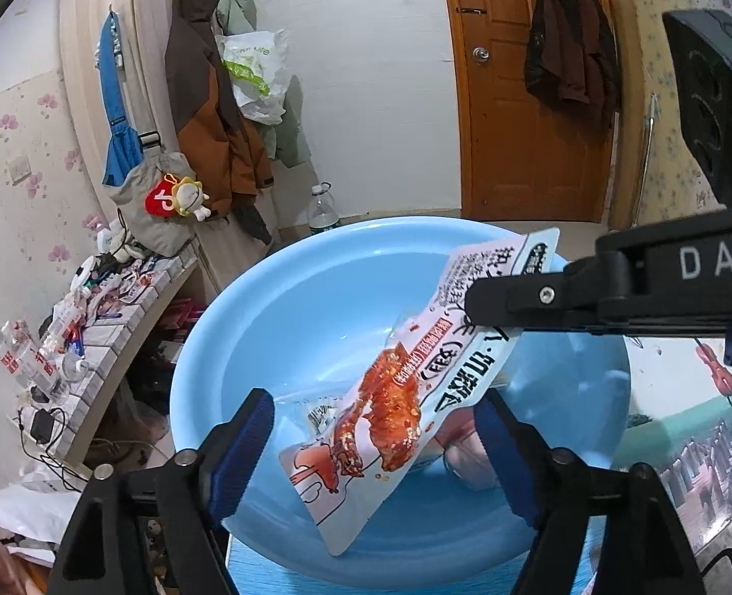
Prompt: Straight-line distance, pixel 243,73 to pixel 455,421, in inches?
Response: Approx. 40.6 in

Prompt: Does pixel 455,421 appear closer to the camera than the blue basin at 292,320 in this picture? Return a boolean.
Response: True

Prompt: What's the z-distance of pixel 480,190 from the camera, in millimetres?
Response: Approx. 1468 mm

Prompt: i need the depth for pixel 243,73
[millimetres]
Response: Approx. 726 mm

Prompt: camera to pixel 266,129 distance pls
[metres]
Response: Approx. 0.982 m

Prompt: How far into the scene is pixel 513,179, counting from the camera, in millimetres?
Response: Approx. 1404 mm

